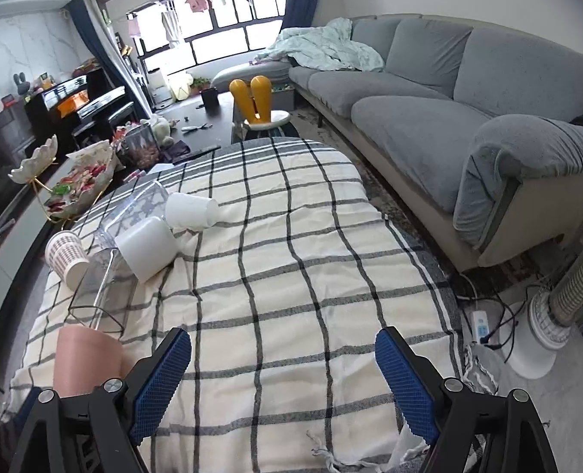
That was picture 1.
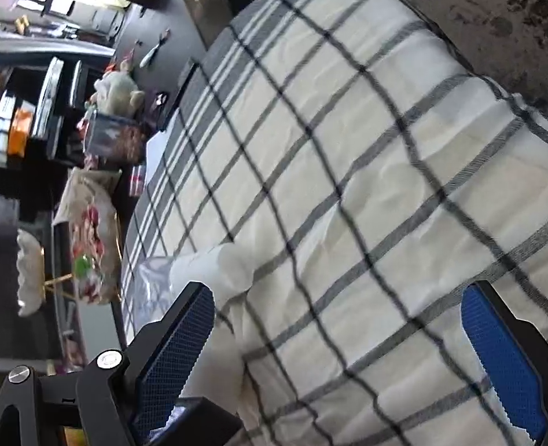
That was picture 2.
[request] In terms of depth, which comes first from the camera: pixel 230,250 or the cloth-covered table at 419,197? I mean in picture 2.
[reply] the cloth-covered table at 419,197
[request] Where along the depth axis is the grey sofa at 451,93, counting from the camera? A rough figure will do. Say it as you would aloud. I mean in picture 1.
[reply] one thousand eighty-five millimetres
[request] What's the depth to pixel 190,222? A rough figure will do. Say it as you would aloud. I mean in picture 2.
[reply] three hundred eighty-three millimetres
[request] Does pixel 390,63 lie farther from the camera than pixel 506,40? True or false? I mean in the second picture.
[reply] false
